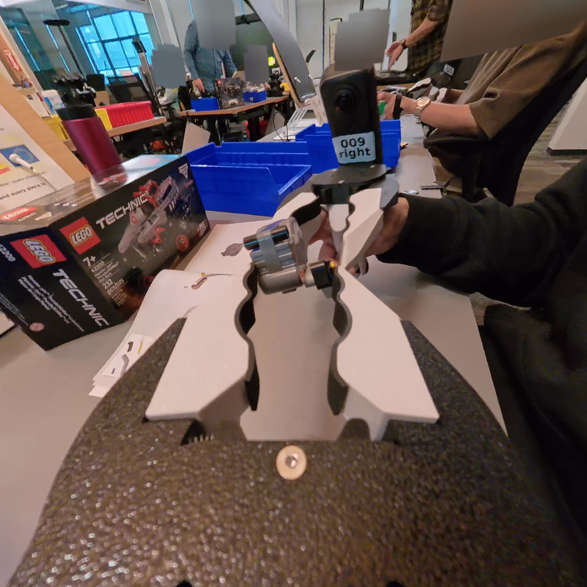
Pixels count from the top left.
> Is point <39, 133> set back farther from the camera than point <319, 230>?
yes
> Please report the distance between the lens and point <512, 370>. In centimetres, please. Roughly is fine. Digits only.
24
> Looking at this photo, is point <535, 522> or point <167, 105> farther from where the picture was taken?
point <167, 105>
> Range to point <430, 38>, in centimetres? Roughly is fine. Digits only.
232
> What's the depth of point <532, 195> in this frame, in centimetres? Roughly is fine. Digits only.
217
